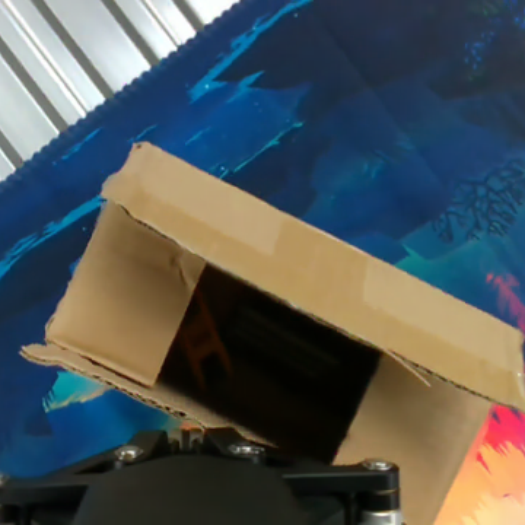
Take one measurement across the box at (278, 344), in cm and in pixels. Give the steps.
True size ≈ 20.6 cm
Opposite edges: (87, 250), (473, 440)
Size in the image = sqrt((473 - 87)^2 + (440 - 250)^2) = 430 px
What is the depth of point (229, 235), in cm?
30.0
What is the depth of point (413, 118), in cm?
46.3
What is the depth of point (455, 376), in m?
0.281
